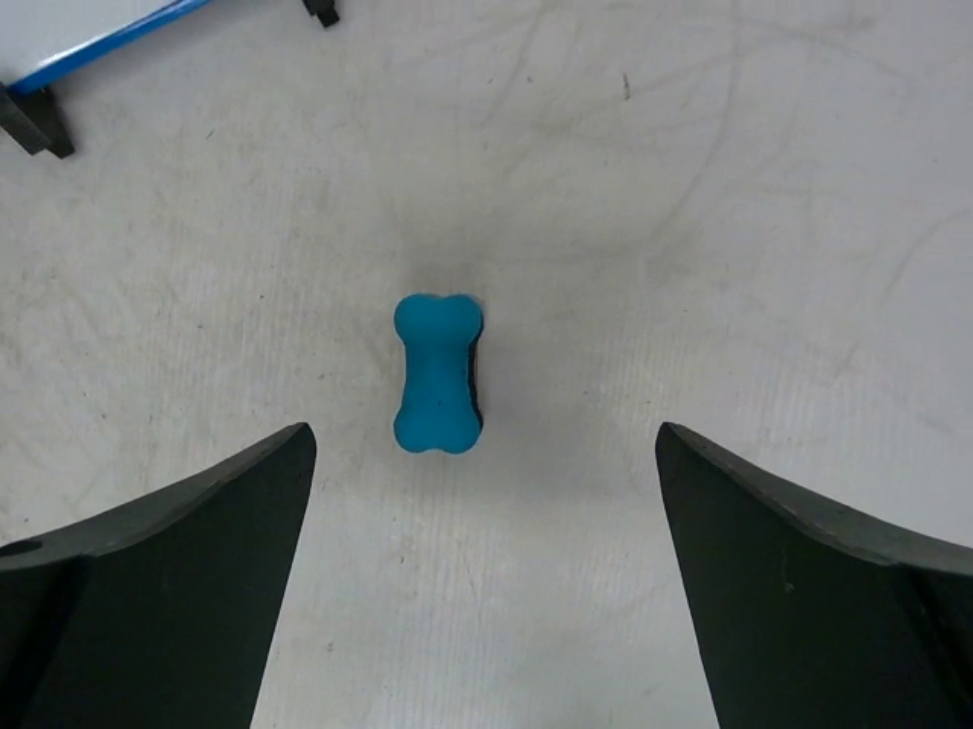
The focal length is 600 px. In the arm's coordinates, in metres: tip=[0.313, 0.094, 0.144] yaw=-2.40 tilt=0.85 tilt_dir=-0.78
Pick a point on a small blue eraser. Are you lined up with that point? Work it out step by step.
Small blue eraser: pixel (437, 327)
Going straight down, the gripper lands at: (503, 399)
Error right in the image ≈ -0.030 m
Error up in the image ≈ 0.034 m
Image right, in the arm's axes = (cos(yaw), sin(yaw)) = (cos(-2.40), sin(-2.40)) = (-0.737, -0.675)
Image up, in the arm's axes = (-sin(yaw), cos(yaw)) = (0.675, -0.737)
Move = error right × image right + error up × image up = -0.030 × (-0.737, -0.675) + 0.034 × (0.675, -0.737) = (0.045, -0.005) m
Target = tip + move = (0.313, 0.094) + (0.045, -0.005) = (0.358, 0.089) m
Distance to move = √(0.045² + (-0.005)²) = 0.045 m
Lined up (within 0.02 m)? 0.045 ≥ 0.02, so no
